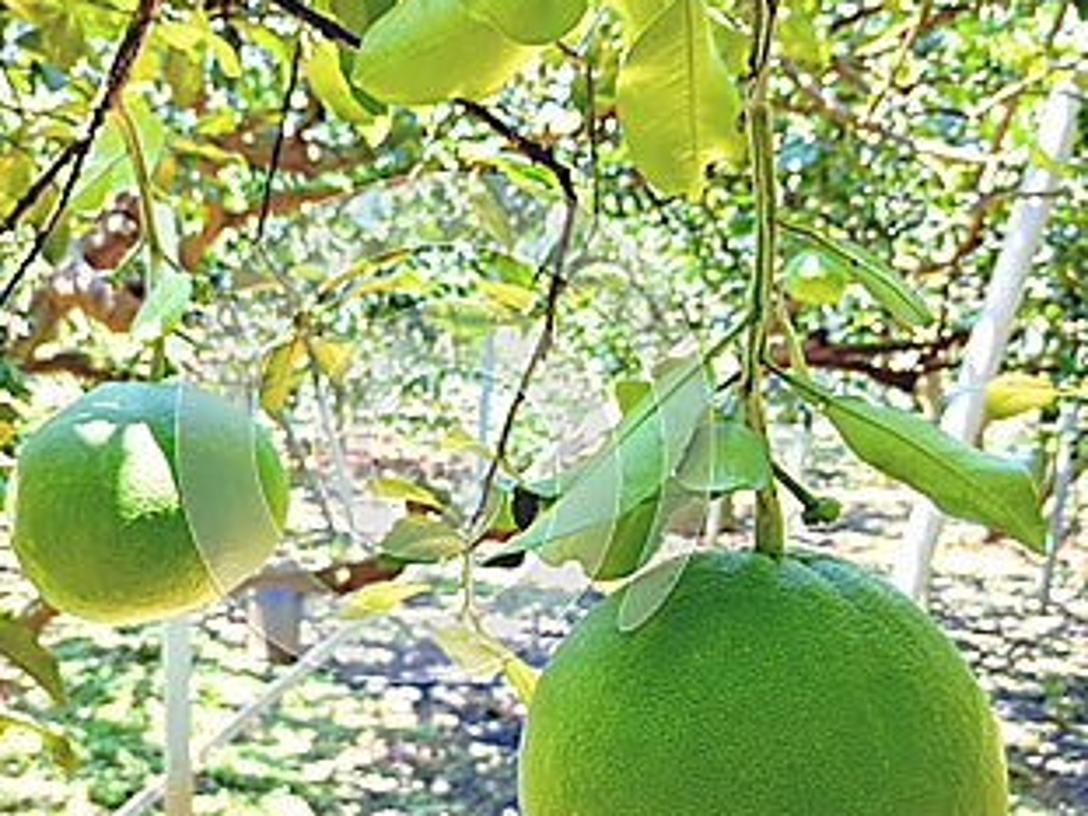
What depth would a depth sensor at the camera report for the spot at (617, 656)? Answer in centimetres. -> Around 91.6 cm
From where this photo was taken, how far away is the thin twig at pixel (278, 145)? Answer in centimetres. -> Around 123.6 cm
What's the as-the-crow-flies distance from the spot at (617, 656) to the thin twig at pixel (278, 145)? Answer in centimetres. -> Around 43.1 cm
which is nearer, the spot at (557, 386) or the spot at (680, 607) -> The spot at (680, 607)
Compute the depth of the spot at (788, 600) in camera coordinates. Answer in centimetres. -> Around 90.7 cm
